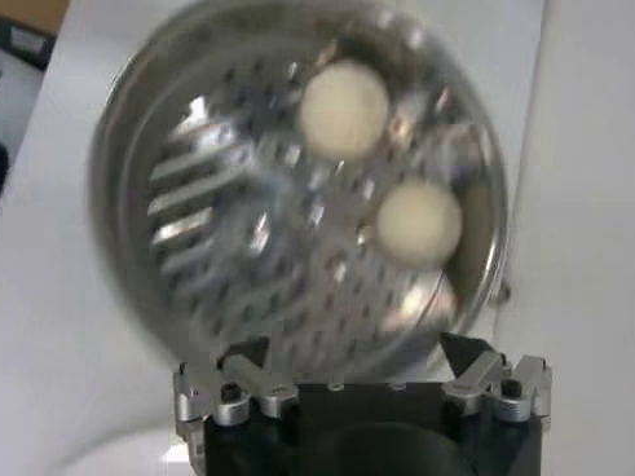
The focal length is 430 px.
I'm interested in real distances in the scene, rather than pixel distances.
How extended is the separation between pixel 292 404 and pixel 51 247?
0.402 m

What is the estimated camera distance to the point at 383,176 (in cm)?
37.8

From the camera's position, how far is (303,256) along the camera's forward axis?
1.176 feet

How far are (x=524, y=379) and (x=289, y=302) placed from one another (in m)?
0.220

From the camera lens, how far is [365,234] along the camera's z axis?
0.371 metres

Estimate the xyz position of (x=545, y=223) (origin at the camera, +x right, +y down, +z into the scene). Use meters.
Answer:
(0.303, -0.020, 0.551)

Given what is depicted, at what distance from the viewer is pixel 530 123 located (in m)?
0.602

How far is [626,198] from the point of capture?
52.9 cm

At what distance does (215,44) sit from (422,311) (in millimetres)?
272

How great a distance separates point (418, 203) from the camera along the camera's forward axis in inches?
13.95

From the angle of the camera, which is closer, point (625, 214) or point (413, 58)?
point (413, 58)

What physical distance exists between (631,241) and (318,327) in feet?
1.454

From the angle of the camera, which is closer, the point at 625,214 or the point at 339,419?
the point at 339,419

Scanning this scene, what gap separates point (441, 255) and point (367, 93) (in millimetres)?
145

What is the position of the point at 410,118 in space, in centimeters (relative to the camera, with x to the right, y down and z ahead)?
(8.4, -10.7, 38.0)

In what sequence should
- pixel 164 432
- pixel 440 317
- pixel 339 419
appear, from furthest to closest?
pixel 164 432, pixel 440 317, pixel 339 419

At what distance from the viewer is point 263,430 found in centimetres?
14.3

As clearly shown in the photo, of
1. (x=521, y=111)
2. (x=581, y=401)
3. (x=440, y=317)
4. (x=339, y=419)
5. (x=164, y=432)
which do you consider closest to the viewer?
(x=339, y=419)

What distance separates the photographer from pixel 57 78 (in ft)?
1.532

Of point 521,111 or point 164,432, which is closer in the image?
point 164,432

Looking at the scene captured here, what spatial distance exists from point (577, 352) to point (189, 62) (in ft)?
1.794

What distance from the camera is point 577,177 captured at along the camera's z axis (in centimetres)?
54.1

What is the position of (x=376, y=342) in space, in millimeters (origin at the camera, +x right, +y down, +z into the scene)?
(52, 90, 364)
